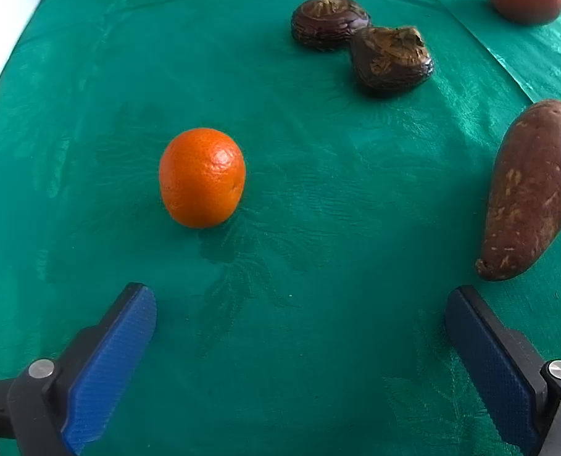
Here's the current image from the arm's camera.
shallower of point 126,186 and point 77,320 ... Point 77,320
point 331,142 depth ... 6.1 inches
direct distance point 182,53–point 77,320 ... 6.0 inches
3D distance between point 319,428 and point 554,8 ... 11.6 inches
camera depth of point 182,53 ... 7.7 inches
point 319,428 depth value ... 3.9 inches
